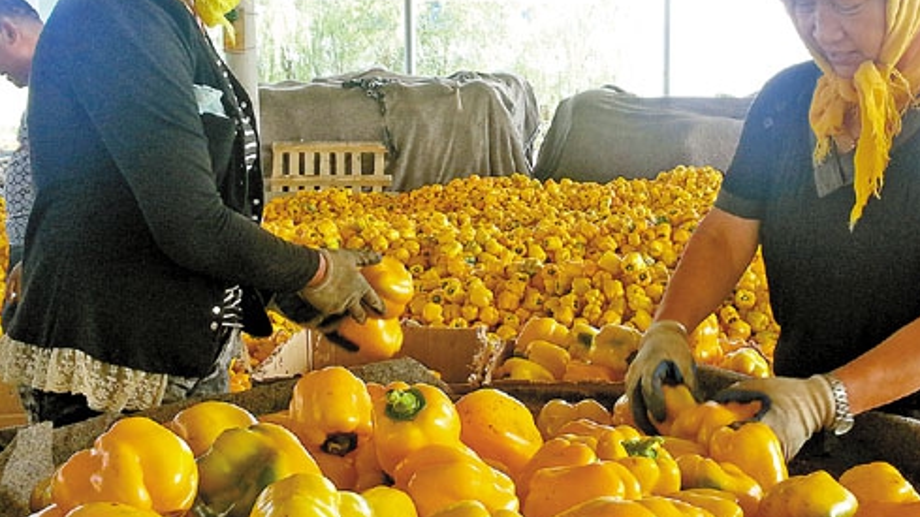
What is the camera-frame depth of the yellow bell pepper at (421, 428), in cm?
159.0
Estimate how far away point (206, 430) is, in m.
1.562
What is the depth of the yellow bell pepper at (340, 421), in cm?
168.9
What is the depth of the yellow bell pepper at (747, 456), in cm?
178.3
